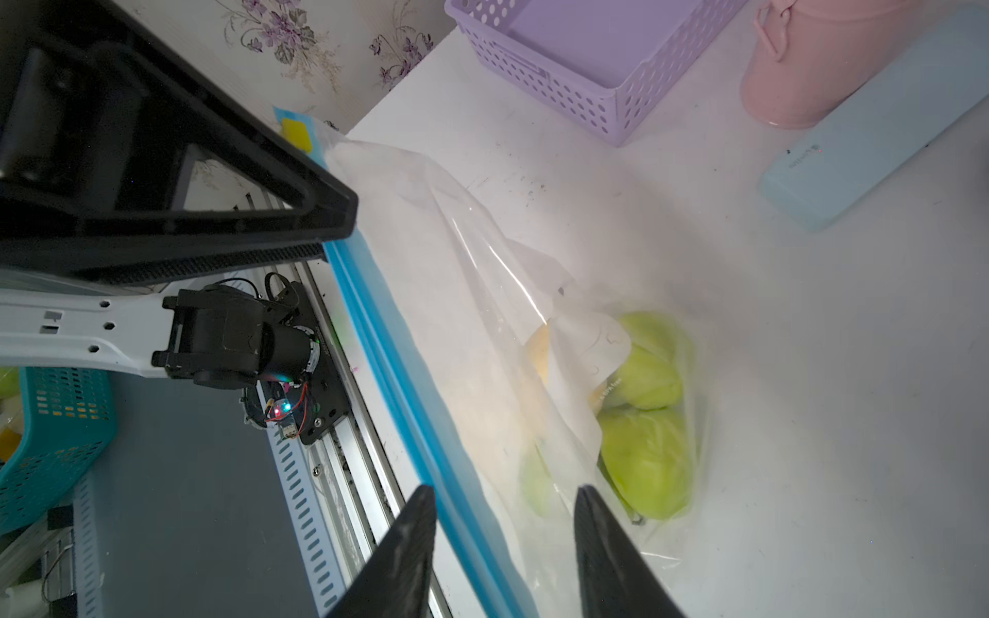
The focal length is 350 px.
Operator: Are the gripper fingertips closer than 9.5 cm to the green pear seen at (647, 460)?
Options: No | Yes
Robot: No
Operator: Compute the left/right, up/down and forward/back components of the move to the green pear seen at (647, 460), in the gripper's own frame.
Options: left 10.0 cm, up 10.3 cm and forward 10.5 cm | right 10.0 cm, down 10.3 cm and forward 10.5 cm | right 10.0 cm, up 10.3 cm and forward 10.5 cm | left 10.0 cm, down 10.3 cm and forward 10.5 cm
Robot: right 10.0 cm, down 10.3 cm and forward 10.5 cm
